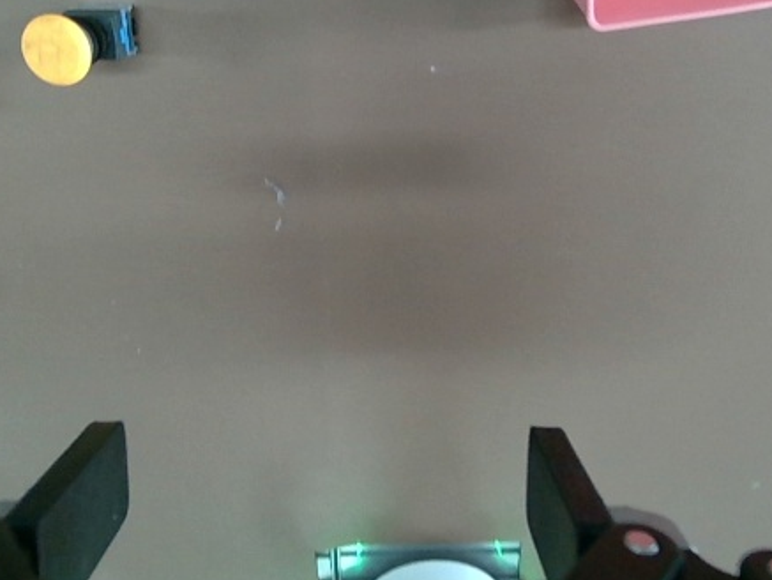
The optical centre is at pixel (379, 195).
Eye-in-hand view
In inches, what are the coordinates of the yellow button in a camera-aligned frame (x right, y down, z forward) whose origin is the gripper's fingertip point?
-6.5, -5.5, 8.2
